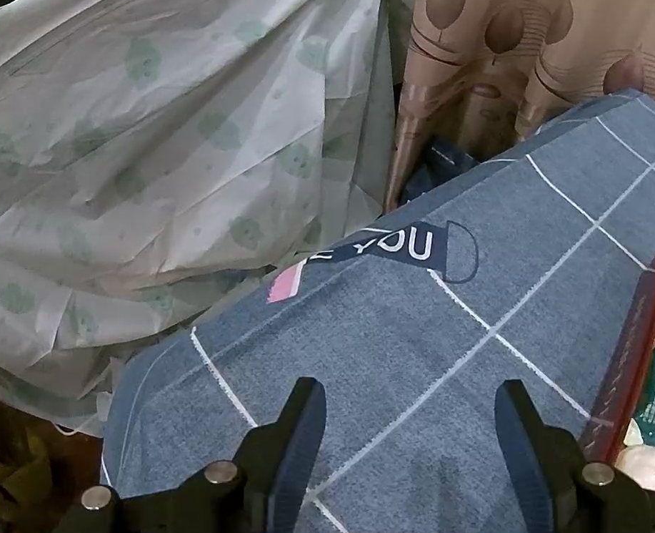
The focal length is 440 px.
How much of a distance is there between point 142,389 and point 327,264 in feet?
0.405

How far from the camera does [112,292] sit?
63.2cm

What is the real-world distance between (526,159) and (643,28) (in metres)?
0.305

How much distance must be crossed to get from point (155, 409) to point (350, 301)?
115 mm

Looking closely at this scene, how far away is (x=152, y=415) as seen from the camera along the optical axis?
194mm

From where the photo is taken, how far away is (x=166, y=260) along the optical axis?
2.106 feet

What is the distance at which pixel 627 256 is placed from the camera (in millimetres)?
248

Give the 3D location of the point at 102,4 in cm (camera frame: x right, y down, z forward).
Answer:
(-27.2, -28.9, 38.8)

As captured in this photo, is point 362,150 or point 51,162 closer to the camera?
point 51,162

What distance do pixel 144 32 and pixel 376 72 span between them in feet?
1.171

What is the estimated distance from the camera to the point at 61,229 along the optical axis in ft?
1.733

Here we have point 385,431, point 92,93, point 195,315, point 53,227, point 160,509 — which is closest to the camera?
point 160,509

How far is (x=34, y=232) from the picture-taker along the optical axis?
50.1 centimetres

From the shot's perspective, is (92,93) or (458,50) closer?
(92,93)

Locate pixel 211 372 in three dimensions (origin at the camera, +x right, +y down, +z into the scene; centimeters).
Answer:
(-5.9, 5.1, 20.8)

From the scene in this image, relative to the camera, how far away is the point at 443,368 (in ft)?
0.683

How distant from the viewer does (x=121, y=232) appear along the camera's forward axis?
0.588 meters

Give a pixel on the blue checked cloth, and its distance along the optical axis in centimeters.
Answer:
(388, 320), 22.4 centimeters
